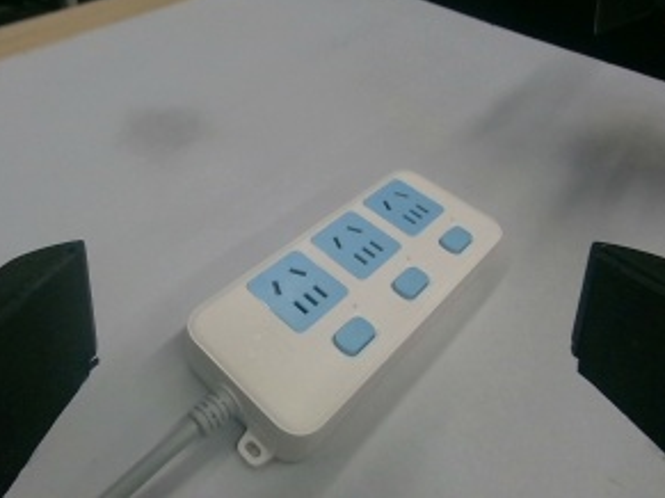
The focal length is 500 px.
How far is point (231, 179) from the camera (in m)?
0.314
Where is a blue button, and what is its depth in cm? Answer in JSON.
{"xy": [410, 284], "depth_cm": 22.8}
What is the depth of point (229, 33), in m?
0.459
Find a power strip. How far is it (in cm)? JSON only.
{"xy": [300, 334], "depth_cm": 20.6}
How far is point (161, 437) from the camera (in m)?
0.199
